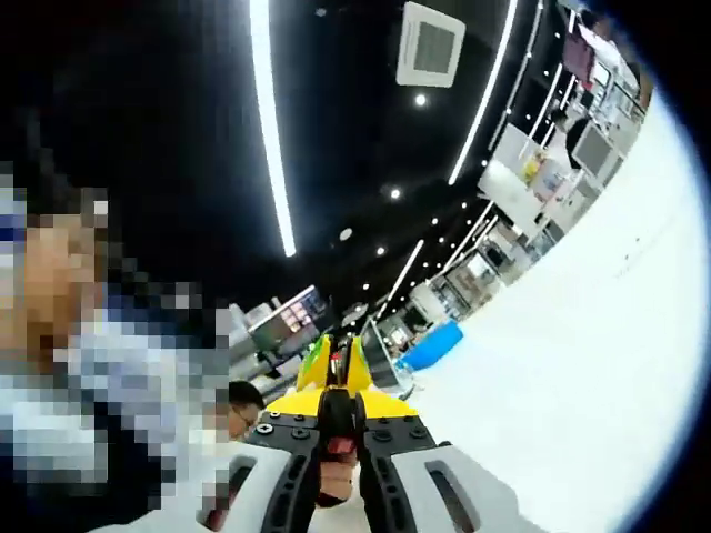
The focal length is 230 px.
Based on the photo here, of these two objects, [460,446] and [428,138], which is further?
[428,138]

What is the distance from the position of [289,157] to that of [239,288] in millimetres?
2244

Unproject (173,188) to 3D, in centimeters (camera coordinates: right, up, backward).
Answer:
(-177.7, 94.6, -181.4)

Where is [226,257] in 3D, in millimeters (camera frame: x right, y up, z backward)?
(-1666, 312, -2967)

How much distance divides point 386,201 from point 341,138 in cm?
161.3

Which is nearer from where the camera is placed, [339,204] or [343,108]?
[343,108]

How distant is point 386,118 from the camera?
2.487 metres

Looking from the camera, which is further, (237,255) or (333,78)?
(237,255)

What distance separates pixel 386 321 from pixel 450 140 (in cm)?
431.7

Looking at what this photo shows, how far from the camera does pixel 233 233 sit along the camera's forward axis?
2749mm

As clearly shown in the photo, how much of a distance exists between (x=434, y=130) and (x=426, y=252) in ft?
10.397

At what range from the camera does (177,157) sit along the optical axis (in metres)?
1.589

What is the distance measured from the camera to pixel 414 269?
5.656m

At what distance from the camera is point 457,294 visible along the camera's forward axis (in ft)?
17.175

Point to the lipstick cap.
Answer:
[339,422]

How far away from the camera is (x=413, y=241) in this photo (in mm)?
5461

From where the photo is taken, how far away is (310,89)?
5.748 ft

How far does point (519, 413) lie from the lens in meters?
0.158
